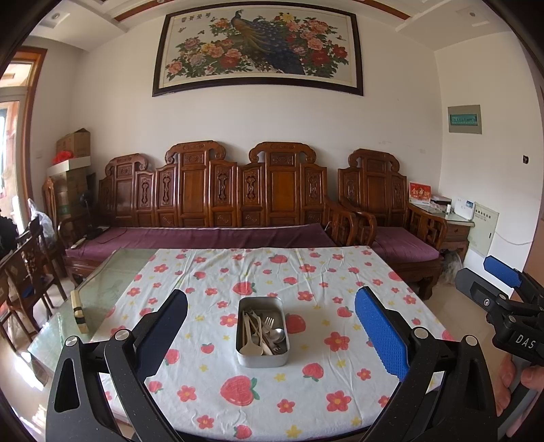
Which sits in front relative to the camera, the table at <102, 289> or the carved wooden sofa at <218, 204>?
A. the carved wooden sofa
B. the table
B.
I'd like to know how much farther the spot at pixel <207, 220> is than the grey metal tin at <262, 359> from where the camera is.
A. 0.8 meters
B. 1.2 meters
B.
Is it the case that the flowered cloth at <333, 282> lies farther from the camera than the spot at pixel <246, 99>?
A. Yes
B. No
B.
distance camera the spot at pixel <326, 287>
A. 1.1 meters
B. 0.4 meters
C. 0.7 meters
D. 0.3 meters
C.
